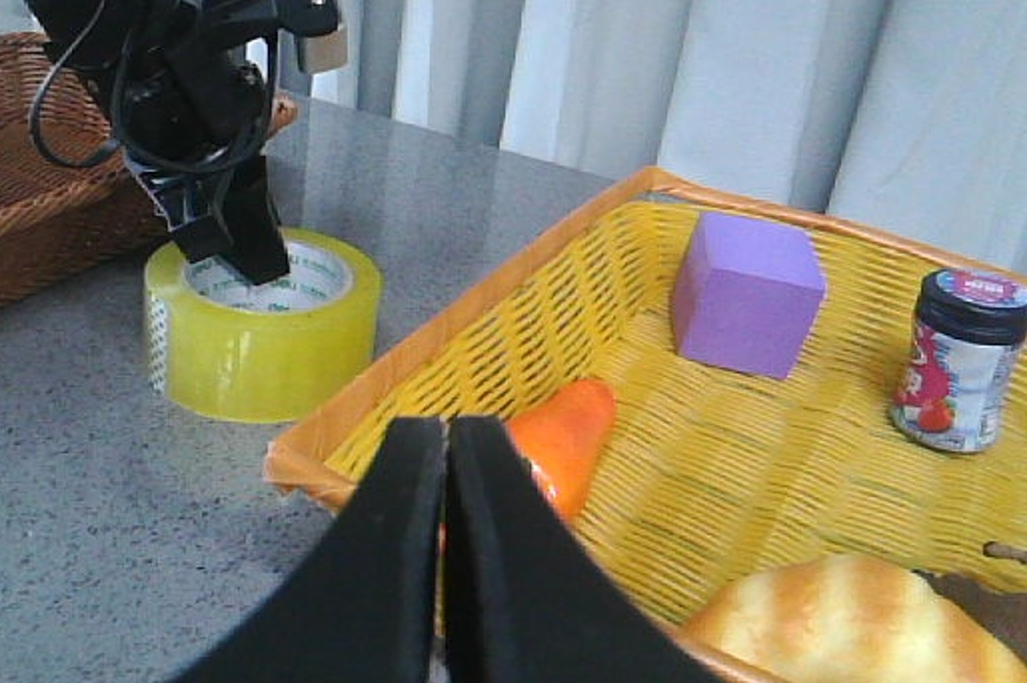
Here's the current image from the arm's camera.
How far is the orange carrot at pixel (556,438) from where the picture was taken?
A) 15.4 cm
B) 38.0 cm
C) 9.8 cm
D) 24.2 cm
B) 38.0 cm
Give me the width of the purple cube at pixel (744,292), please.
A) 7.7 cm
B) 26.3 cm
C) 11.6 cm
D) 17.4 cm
A) 7.7 cm
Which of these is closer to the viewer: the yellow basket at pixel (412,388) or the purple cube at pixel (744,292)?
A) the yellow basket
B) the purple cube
A) the yellow basket
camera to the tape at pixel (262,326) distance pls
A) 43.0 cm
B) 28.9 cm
A) 43.0 cm
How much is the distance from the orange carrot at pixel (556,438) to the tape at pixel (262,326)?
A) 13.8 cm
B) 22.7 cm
A) 13.8 cm
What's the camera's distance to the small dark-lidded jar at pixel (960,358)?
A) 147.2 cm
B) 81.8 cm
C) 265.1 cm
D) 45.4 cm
D) 45.4 cm
